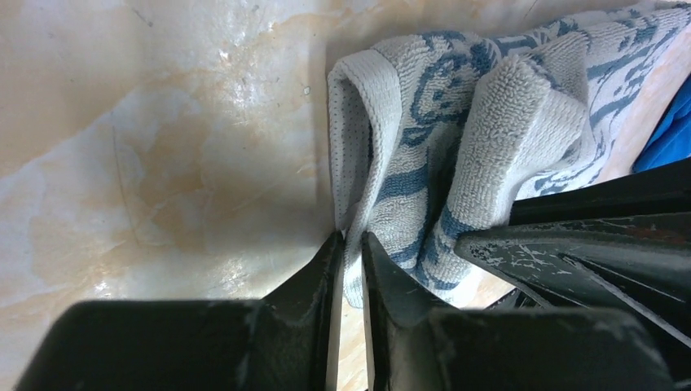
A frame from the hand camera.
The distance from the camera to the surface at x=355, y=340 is 8.7 in.
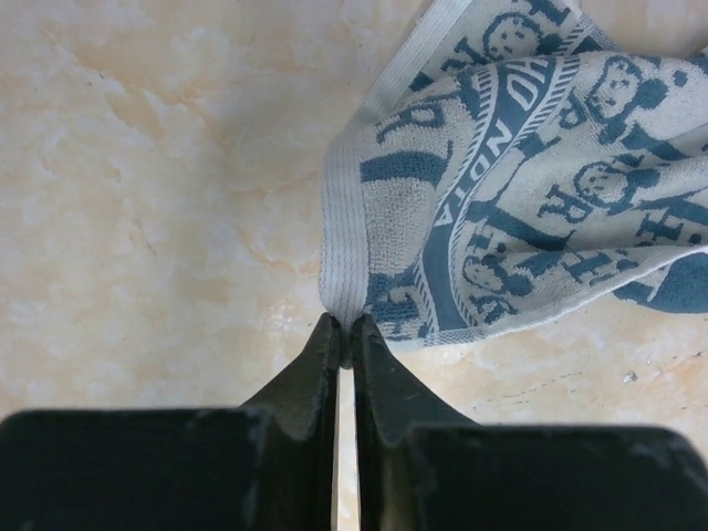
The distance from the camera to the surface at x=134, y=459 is 1.2 in.
